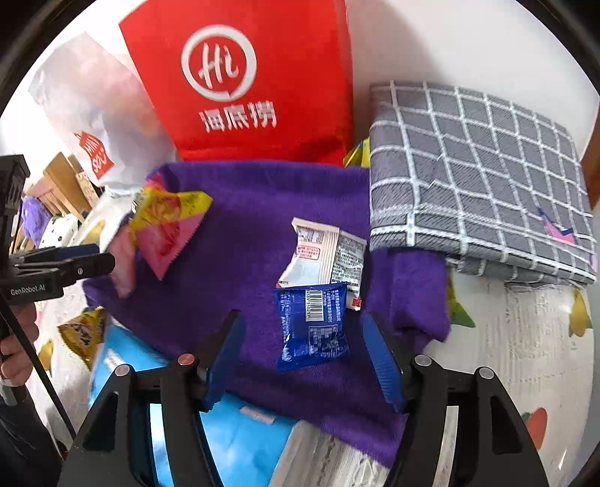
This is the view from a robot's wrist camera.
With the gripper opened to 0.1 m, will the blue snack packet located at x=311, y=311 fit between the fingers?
yes
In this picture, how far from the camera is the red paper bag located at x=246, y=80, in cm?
15.8 cm
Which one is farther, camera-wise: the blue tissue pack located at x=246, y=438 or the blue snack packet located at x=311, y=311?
the blue snack packet
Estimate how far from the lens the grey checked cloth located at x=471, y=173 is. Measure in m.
0.160 m
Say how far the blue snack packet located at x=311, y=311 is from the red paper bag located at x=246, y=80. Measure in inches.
8.0 in
